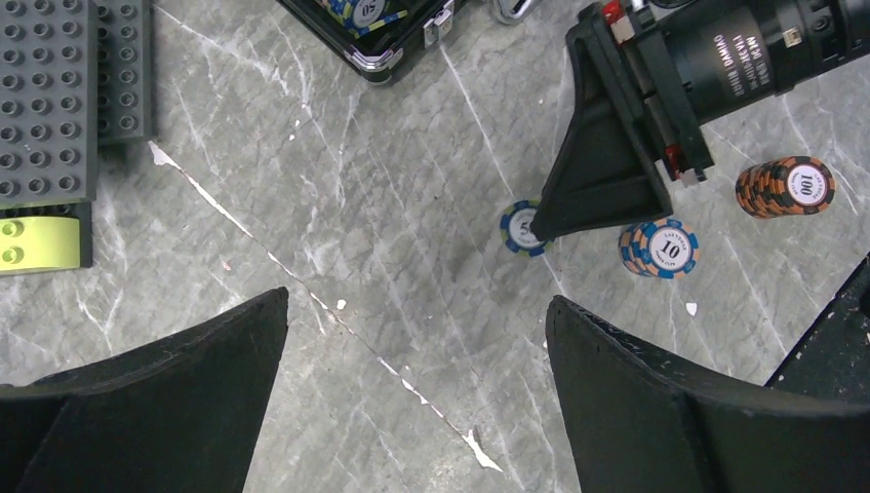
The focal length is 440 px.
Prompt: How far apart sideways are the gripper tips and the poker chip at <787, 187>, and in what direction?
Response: 239 millimeters to the right

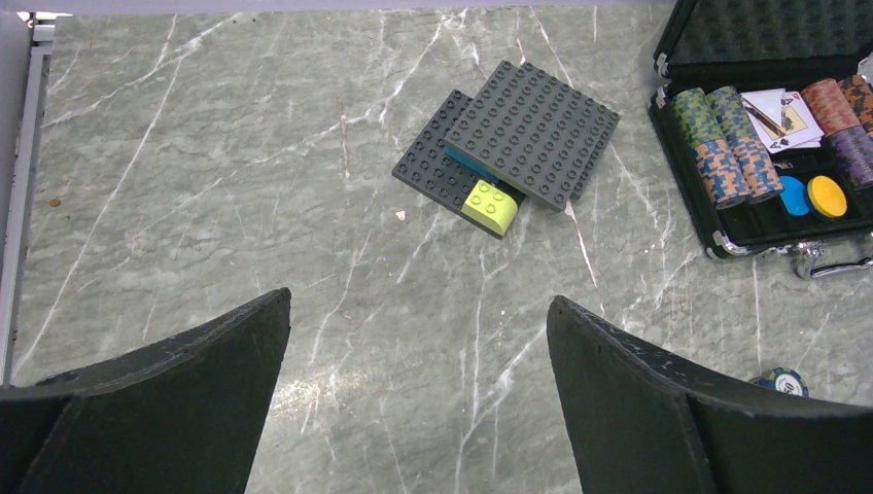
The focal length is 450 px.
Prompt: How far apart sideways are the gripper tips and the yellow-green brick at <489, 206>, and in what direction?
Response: 55 millimeters to the right

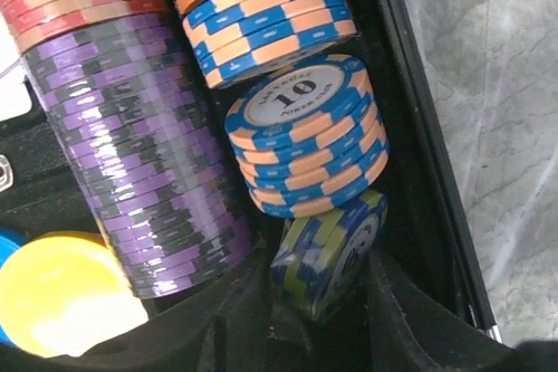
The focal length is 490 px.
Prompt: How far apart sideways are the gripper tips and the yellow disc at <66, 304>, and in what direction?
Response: 83 millimeters to the left

